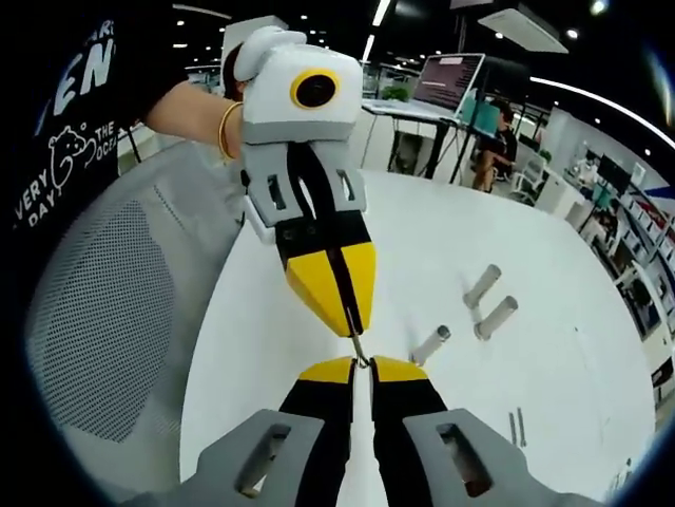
**Along the viewing direction, how far away is the surface at (325,259)?**
About 11 centimetres.

**Between the surface at (400,338) and the surface at (264,78), how far is it?**
About 25 centimetres.

**Where along the depth axis is the surface at (503,165), counting from the camera?**
About 175 centimetres.

**Would you say the surface at (466,126) lies more than 200 centimetres from where the camera is? (yes/no)**
No.

**How far would I have to move to get from the surface at (466,126) to the surface at (426,227) in a straight line?**
About 163 centimetres.

**Which is more close to camera, the surface at (400,338) or the surface at (394,82)?**
The surface at (400,338).

**The surface at (426,227) is how far from the camera?**
About 38 centimetres.

